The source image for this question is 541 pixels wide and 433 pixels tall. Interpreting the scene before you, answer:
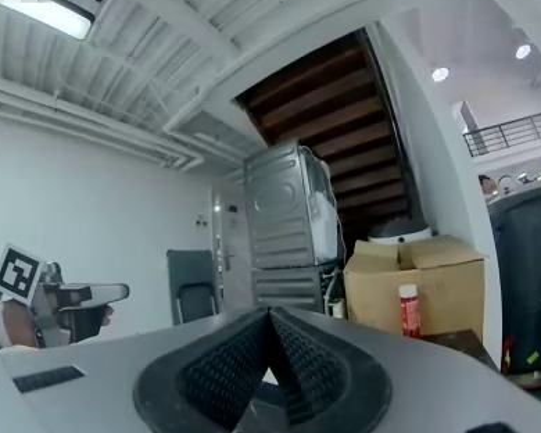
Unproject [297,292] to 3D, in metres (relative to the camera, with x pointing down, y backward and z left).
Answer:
(0.457, -1.226, -0.160)

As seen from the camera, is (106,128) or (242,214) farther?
(242,214)

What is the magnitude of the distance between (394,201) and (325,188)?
4.853 feet

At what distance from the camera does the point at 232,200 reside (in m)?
3.369

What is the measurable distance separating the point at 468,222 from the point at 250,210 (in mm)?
1283

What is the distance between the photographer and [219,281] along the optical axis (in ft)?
9.226

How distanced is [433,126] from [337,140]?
1171mm

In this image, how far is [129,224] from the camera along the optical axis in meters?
2.020

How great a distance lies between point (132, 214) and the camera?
2.067 m

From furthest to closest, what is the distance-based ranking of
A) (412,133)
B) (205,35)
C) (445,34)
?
(445,34)
(412,133)
(205,35)

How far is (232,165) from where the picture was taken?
3.419 metres

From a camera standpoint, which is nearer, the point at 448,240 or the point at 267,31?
the point at 448,240

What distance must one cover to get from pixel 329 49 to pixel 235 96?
919mm

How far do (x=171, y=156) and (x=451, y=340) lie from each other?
290.4 cm

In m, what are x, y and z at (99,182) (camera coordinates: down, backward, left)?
(-0.322, -1.812, 1.773)

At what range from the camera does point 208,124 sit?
2.342 meters

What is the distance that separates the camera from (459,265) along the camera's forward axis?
0.555 meters

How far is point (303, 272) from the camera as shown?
4.001ft

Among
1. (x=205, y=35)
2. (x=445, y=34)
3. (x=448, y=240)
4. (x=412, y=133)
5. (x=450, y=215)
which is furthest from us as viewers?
(x=445, y=34)

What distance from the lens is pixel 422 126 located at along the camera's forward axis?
1.136 metres

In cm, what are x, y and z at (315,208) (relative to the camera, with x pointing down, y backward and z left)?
(-4.7, -130.2, -28.4)

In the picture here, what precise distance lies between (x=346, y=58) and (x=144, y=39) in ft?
5.301
